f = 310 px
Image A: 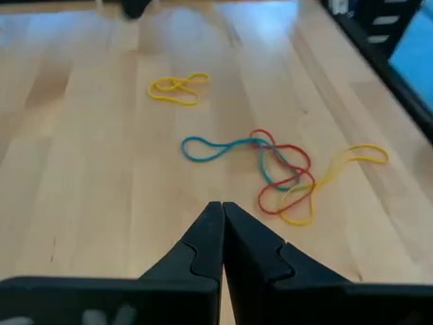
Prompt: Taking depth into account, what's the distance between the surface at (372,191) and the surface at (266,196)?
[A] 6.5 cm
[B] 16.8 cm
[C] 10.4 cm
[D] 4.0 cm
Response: C

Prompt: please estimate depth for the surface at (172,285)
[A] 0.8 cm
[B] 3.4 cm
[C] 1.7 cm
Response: B

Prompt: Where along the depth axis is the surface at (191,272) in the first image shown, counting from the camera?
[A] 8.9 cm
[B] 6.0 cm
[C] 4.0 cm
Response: B

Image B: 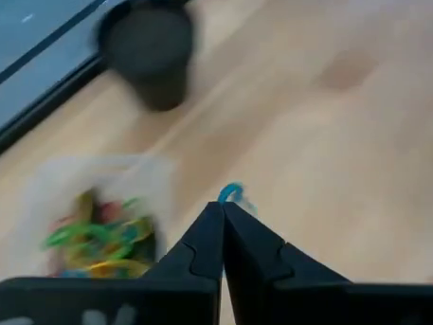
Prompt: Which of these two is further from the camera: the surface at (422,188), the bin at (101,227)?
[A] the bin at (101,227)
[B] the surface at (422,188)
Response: B

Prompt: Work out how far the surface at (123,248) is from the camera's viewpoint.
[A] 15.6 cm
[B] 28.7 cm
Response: B

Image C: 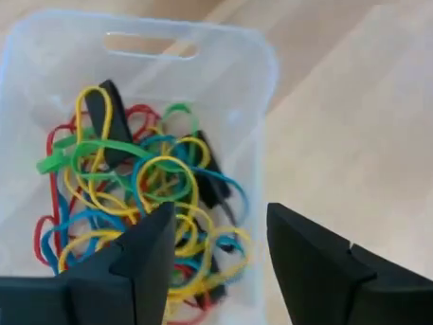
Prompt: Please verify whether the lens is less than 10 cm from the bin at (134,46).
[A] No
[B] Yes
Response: A

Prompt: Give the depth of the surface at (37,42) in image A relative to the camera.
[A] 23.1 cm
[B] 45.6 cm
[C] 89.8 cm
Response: B

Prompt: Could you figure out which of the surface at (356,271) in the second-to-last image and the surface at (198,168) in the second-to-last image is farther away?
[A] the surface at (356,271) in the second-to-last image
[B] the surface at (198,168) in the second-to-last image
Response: B

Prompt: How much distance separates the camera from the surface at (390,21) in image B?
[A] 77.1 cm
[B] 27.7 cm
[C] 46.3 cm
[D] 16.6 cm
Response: C

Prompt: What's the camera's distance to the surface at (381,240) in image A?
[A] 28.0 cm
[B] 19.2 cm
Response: A

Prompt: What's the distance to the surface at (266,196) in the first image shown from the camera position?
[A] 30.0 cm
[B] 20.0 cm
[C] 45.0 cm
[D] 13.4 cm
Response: A

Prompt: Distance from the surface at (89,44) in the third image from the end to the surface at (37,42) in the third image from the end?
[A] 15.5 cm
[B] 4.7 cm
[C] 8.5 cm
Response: C

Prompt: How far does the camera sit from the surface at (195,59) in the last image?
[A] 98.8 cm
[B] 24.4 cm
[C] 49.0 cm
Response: B

